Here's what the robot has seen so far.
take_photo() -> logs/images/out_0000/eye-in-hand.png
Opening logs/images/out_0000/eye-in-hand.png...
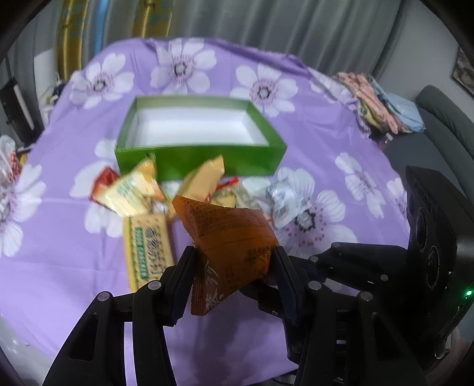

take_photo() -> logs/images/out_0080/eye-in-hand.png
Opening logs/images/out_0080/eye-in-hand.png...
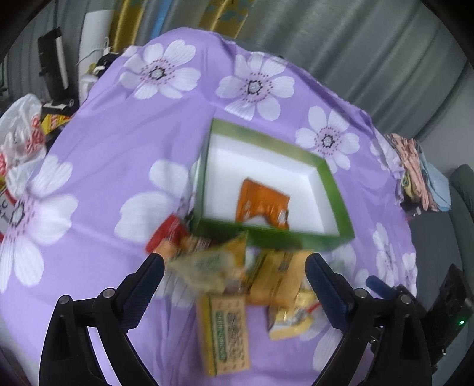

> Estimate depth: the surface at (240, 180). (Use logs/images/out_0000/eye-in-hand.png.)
About 31.1 cm
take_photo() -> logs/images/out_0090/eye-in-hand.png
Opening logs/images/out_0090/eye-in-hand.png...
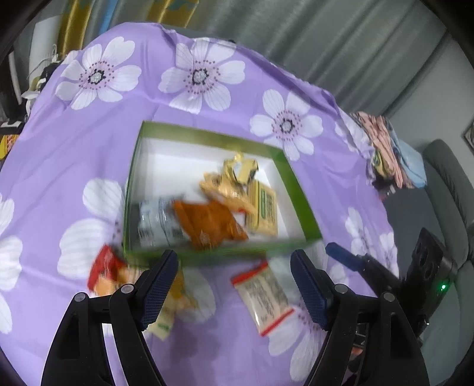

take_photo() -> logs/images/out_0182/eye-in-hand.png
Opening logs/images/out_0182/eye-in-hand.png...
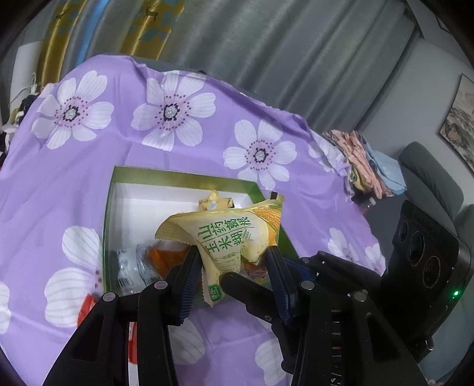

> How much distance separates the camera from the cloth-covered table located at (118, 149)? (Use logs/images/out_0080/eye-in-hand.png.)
About 25.4 cm
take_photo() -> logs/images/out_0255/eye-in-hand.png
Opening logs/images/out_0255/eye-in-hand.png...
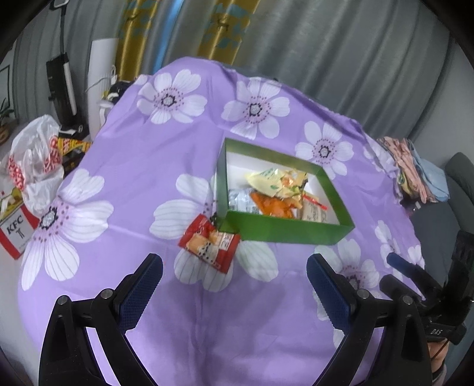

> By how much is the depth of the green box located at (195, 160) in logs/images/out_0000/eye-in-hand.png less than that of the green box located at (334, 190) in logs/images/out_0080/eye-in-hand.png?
8.0 cm
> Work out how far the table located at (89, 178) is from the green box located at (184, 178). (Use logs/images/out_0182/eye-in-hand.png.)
About 18.3 cm
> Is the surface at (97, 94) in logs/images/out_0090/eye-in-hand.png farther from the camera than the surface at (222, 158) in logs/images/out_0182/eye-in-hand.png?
No
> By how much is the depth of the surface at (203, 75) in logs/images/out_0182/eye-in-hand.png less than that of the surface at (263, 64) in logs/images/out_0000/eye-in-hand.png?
10.1 cm
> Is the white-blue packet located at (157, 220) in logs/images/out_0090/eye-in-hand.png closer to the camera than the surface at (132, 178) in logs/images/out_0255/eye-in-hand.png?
Yes
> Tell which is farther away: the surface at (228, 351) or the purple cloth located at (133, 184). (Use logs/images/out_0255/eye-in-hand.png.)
The purple cloth located at (133, 184)
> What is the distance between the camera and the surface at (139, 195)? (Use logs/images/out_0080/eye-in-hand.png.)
About 23.5 cm
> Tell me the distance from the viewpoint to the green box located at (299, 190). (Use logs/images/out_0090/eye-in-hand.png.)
About 30.5 cm
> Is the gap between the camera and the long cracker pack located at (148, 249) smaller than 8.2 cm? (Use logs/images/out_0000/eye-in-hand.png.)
No
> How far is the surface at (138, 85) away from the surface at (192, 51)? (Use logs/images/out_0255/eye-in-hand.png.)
About 53.5 cm
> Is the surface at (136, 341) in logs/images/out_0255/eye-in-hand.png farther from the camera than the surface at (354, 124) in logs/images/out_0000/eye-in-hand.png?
No
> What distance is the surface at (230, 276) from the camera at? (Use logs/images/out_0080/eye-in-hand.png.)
About 19.3 cm
